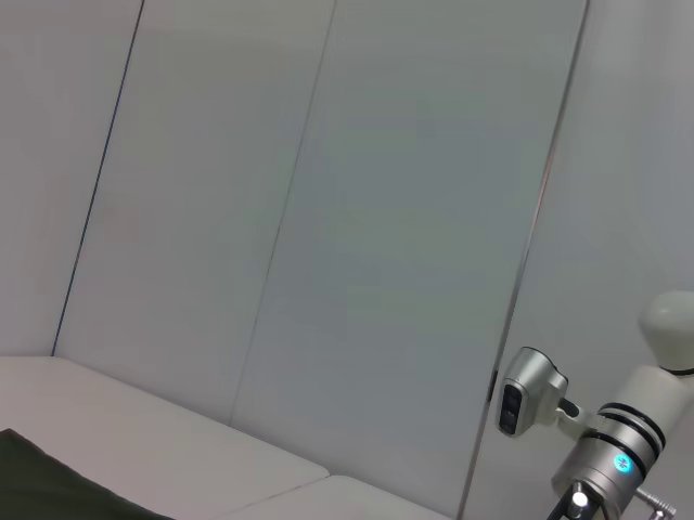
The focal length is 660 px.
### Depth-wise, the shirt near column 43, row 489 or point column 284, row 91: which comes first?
The shirt near column 43, row 489.

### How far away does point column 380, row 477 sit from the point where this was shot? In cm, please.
87.5 centimeters.

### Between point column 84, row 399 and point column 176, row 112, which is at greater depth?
Point column 176, row 112.

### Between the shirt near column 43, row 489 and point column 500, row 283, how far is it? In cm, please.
55.9 centimeters.

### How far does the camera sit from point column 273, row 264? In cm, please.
98.2 centimeters.

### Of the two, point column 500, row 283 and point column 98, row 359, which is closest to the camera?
Point column 500, row 283.

